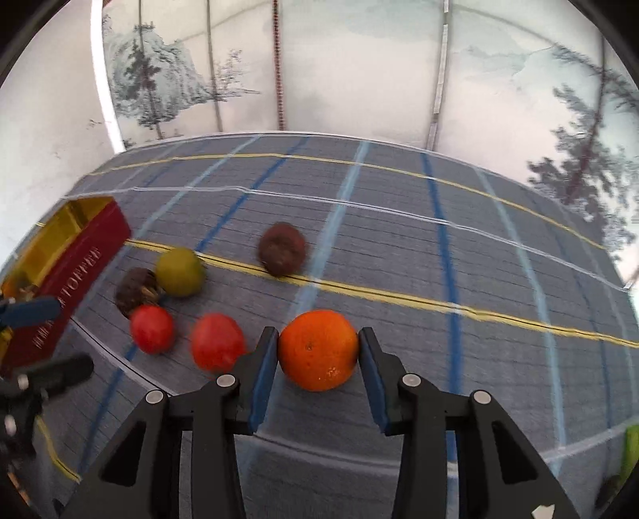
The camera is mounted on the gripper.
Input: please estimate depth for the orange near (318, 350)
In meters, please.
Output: approximately 0.099 meters
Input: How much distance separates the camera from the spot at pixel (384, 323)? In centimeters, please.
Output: approximately 15.0 centimeters
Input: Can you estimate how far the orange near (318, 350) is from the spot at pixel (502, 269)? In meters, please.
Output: approximately 0.193 meters
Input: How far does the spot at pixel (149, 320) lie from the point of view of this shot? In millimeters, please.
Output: approximately 120 millimeters
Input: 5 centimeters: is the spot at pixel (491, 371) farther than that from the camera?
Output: yes
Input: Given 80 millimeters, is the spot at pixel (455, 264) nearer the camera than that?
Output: no
